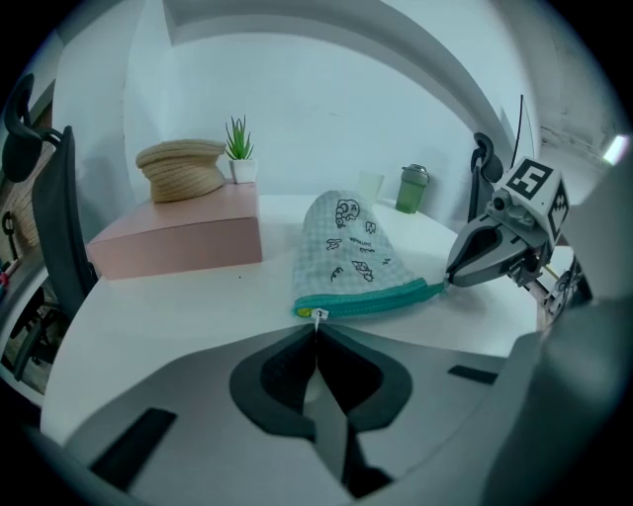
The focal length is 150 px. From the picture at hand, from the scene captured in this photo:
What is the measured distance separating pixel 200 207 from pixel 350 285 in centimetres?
20.0

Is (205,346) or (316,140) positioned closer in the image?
(205,346)

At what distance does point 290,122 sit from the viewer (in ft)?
1.268

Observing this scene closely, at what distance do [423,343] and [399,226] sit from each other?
0.281 meters

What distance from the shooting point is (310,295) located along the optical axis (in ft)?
0.430

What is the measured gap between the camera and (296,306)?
125 millimetres

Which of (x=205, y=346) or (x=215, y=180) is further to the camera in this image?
(x=215, y=180)

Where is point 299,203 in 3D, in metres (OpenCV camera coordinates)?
(-0.045, -0.133, 0.390)

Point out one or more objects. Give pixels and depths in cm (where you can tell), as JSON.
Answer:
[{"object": "round beige woven basket", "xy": [183, 168]}, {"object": "white pot", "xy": [243, 172], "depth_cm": 25.4}, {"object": "green tumbler", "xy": [411, 188], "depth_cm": 38.5}, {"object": "black office chair", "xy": [49, 227]}, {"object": "pink rectangular block", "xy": [188, 232], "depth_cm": 12.2}, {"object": "pale translucent cup", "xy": [371, 185], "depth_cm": 40.0}]

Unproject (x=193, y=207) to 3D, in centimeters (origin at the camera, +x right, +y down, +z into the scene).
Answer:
(-15.8, -5.9, 15.7)

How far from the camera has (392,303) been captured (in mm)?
121

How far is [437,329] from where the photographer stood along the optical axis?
116mm

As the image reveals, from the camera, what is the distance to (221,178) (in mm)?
238

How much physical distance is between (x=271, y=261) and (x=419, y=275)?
0.203 m

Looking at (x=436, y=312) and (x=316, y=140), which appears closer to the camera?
(x=436, y=312)

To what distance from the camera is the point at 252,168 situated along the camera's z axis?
10.31 inches

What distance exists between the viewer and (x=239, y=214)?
0.143 m

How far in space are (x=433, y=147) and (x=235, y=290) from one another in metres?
0.979
